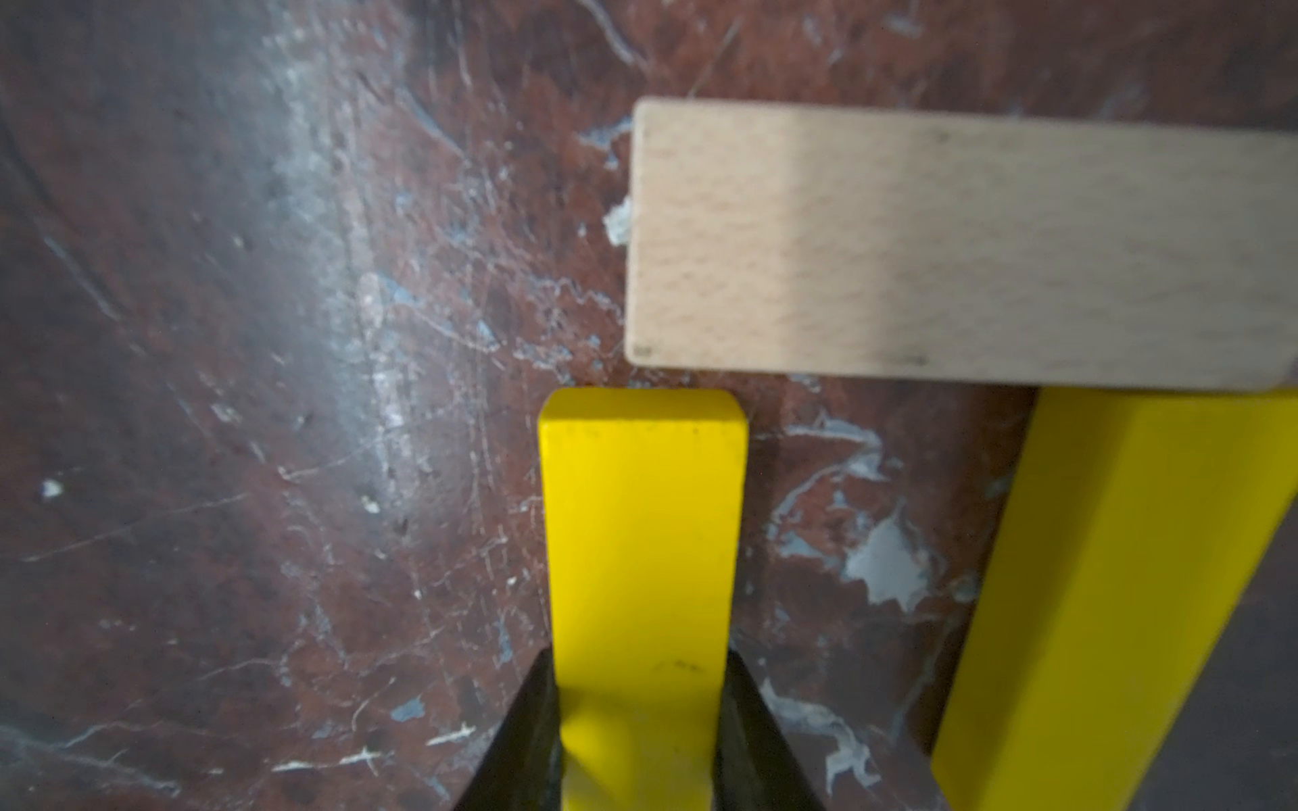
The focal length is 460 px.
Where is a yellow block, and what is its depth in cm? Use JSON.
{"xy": [642, 454], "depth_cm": 6.3}
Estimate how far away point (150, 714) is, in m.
0.103
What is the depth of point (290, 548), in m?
0.088
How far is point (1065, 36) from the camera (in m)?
0.061
